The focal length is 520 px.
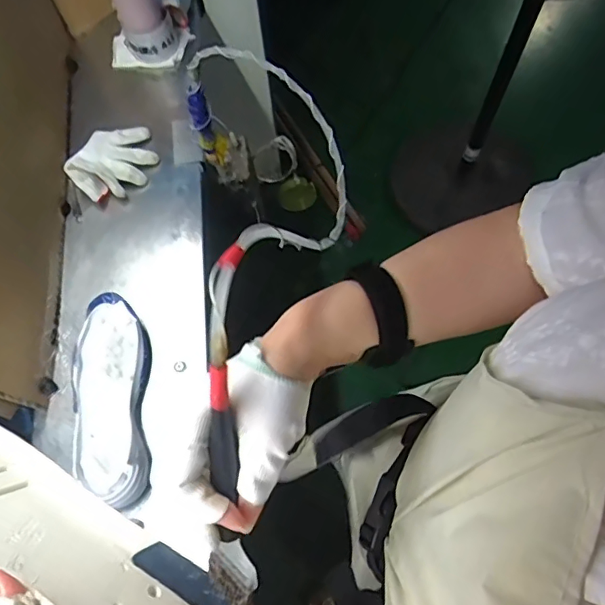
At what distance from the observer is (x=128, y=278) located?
0.771m

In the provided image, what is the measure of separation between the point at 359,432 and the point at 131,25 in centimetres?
78.8

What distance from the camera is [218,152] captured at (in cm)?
85.1

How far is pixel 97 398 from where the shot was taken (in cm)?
67.0

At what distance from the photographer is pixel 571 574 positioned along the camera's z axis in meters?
0.211

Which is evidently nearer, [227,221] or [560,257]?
[560,257]

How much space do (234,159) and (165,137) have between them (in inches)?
4.79

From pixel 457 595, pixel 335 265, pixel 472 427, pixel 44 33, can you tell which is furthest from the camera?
pixel 335 265

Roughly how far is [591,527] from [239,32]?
1.152 metres

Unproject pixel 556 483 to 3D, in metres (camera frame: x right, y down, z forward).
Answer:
(0.111, 0.079, 0.228)

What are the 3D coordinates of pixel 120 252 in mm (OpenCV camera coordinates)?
(-278, -75, 792)

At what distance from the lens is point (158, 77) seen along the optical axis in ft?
3.207

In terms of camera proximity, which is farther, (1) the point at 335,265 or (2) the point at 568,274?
(1) the point at 335,265

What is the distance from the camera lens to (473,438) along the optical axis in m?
0.276

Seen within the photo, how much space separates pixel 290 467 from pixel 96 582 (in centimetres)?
58.7

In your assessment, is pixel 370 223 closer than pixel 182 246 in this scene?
No

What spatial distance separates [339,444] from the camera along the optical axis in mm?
500

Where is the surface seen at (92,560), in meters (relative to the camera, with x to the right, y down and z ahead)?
(-0.131, 0.161, 0.314)

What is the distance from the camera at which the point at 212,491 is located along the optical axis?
11.42 inches

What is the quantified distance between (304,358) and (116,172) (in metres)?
0.633

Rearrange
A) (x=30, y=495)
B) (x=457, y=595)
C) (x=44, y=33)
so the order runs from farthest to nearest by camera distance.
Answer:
1. (x=44, y=33)
2. (x=30, y=495)
3. (x=457, y=595)

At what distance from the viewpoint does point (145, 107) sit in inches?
39.80

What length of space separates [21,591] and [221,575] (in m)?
0.118
